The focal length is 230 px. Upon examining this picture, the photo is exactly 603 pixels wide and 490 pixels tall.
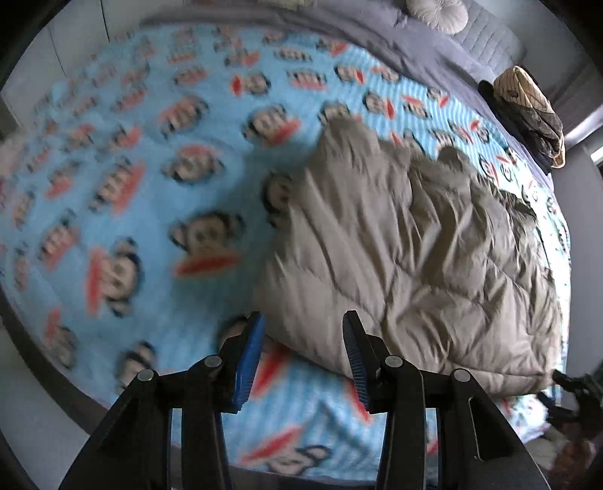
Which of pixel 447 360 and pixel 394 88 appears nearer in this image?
pixel 447 360

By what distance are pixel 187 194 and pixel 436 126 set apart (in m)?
0.48

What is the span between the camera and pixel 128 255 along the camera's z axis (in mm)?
188

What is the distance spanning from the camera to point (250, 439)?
16.0 cm

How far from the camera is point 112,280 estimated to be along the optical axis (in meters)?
0.17

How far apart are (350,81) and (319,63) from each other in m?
0.08

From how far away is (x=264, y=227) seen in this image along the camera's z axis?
0.779 feet

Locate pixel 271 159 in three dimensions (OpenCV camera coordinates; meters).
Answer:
(-0.039, -0.121, 0.271)

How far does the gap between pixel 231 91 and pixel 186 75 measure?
0.12 meters

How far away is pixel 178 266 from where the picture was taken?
20.3 cm

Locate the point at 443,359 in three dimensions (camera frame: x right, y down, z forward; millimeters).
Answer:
(146, 108, 192)

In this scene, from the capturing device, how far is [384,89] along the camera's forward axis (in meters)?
0.38

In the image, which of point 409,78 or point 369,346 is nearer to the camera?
point 369,346

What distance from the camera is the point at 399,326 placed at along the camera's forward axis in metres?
0.20

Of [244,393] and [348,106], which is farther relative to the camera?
[348,106]

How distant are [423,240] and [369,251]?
0.222ft

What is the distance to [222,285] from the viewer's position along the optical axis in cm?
20.8

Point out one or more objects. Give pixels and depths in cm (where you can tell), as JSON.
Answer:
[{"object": "grey quilted jacket", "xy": [407, 256], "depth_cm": 21.7}, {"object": "round pleated cushion", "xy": [437, 13]}, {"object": "grey-lilac duvet", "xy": [373, 37]}, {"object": "blue monkey-print blanket", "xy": [124, 196], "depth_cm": 20.5}]
